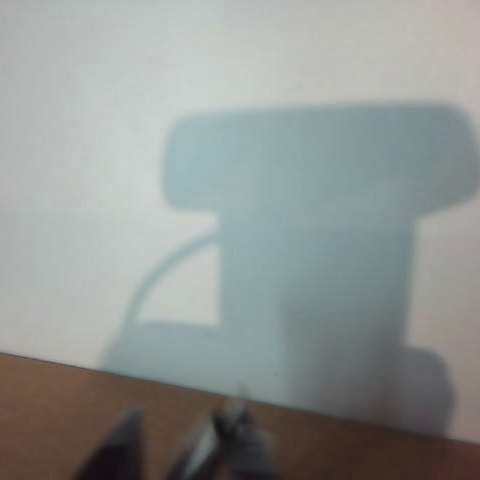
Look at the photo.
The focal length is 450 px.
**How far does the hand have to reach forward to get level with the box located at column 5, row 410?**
1.5 inches.

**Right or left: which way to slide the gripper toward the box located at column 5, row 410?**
Left.

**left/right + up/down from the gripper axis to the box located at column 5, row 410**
Left 2.6 inches, then down 1.7 inches.

